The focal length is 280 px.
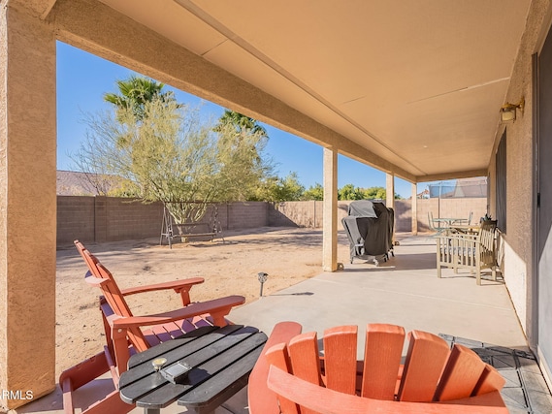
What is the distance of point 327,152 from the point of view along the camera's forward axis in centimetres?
551

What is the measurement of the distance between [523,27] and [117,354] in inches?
154

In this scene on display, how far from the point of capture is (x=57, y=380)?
2.08 metres

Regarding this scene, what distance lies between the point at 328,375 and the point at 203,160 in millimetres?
10219

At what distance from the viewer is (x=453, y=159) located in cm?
881

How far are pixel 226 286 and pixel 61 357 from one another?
2.62 metres

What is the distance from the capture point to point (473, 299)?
3.76 m

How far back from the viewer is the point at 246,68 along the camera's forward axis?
120 inches

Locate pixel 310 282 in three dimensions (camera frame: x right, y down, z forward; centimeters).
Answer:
(56, 123, 457)

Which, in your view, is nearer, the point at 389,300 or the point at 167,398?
the point at 167,398

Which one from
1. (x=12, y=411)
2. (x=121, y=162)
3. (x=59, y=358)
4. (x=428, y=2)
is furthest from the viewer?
(x=121, y=162)

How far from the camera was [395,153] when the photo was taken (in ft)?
25.3

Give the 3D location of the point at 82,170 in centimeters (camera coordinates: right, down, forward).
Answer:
(-819, -156, 1187)

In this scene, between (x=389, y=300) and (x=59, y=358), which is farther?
(x=389, y=300)

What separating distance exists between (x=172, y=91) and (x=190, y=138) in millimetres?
2383

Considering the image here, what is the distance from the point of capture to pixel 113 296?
5.46 ft

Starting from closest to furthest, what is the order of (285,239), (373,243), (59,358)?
1. (59,358)
2. (373,243)
3. (285,239)

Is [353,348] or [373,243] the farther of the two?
[373,243]

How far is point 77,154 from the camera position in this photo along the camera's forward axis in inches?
428

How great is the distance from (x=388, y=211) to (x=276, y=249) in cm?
395

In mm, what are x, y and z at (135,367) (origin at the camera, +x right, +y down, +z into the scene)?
(-666, 762, 1327)

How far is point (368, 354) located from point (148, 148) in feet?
32.8

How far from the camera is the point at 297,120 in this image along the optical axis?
4363mm
